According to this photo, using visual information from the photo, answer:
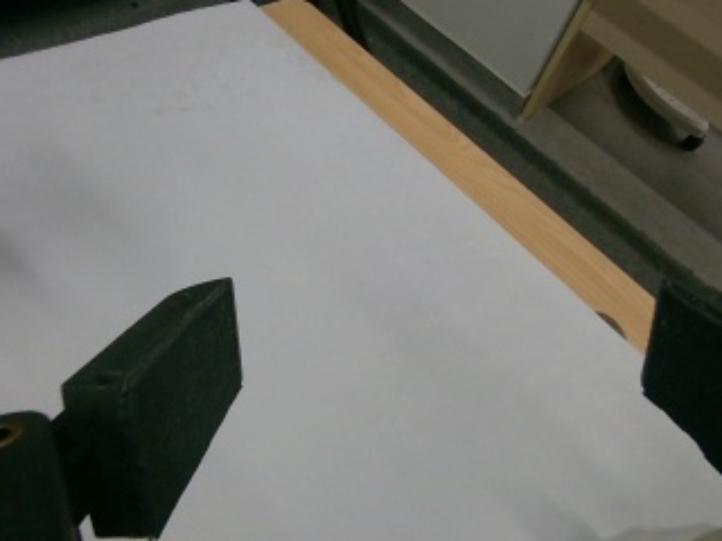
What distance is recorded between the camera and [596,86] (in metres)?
1.707

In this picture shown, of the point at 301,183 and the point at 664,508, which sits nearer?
the point at 664,508

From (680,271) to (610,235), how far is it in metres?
0.217

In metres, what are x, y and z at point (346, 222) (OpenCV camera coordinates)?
(-0.012, -0.042, 0.433)

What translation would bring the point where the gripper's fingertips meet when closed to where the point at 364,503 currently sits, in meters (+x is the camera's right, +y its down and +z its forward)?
(-0.015, 0.144, 0.204)

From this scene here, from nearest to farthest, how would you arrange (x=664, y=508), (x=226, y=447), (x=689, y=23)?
(x=226, y=447) → (x=664, y=508) → (x=689, y=23)

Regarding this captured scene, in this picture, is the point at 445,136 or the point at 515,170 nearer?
the point at 445,136

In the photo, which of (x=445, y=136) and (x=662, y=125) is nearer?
(x=445, y=136)

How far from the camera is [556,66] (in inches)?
53.95

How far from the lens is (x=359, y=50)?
0.593 meters

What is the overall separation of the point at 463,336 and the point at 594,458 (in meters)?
0.133

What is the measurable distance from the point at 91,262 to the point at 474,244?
1.018 feet

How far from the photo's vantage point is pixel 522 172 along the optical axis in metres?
1.409

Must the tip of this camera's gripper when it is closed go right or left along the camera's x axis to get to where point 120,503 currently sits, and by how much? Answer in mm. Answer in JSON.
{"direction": "left", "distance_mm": 50}

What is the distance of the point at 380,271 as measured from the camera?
0.411 meters

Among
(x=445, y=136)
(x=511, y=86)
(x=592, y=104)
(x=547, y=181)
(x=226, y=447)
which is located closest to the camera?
(x=226, y=447)

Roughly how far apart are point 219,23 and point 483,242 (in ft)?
1.236

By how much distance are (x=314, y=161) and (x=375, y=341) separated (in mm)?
188

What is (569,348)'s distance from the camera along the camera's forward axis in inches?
15.85

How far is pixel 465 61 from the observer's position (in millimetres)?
1556

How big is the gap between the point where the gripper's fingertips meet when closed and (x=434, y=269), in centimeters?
31.4

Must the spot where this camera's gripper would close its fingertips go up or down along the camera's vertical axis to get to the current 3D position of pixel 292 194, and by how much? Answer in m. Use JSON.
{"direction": "up", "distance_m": 0.073}

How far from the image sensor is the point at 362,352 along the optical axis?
0.370m

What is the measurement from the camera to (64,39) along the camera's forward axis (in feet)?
4.545

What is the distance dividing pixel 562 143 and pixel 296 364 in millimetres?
1423

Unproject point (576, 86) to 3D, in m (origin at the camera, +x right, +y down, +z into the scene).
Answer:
(0.769, -0.656, 1.685)

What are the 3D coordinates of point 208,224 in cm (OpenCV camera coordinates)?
(-12.2, -3.8, 40.8)
